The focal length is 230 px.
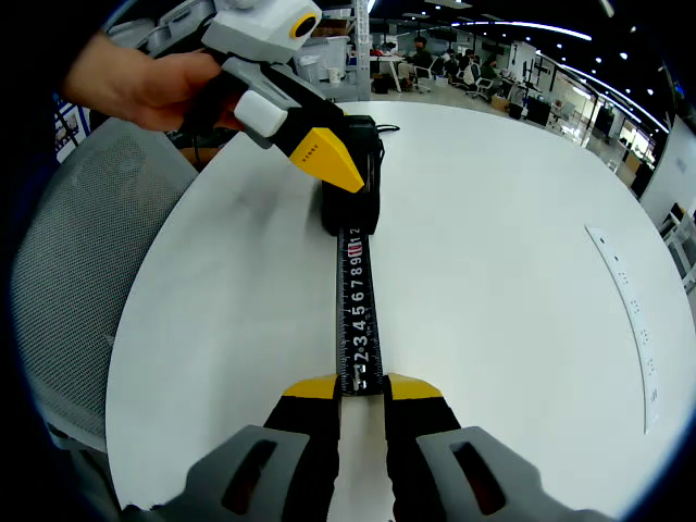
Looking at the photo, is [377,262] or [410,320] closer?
[410,320]

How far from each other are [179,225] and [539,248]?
406mm

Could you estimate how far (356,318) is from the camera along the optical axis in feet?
0.440

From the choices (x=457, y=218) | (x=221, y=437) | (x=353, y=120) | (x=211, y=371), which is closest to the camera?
(x=221, y=437)

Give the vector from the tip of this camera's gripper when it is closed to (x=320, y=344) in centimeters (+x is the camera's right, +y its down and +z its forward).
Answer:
(-2.8, -1.2, 1.5)

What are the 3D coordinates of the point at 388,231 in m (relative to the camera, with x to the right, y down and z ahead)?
(0.026, -0.030, 0.194)

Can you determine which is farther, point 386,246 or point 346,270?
point 386,246

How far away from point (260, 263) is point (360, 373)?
12.1 centimetres

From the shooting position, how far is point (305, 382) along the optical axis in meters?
0.092

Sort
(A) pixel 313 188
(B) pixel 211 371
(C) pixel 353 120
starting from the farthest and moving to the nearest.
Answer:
(A) pixel 313 188 → (C) pixel 353 120 → (B) pixel 211 371

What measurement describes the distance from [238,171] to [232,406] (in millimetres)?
297

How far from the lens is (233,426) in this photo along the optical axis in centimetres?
10.5

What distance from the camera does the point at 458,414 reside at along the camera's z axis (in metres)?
0.108

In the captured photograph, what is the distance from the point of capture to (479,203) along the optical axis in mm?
215

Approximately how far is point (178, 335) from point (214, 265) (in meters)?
0.072

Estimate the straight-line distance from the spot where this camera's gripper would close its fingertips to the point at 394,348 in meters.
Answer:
0.024

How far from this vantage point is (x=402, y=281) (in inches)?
6.49

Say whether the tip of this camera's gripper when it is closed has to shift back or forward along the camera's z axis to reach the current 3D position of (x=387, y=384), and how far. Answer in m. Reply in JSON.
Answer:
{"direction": "back", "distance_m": 0.027}

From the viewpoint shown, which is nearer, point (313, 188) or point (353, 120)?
point (353, 120)

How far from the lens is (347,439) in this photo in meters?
0.104

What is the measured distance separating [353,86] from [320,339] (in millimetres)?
1031

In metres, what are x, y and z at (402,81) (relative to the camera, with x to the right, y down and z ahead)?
(0.855, -3.509, 3.271)

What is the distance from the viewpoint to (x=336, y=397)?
0.086 metres

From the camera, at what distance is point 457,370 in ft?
0.410

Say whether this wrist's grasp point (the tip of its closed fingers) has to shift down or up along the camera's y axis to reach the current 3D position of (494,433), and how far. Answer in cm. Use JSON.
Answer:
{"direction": "down", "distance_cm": 4.2}

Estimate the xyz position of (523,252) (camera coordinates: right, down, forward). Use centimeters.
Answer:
(15.5, -1.3, 17.5)

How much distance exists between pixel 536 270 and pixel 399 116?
375 millimetres
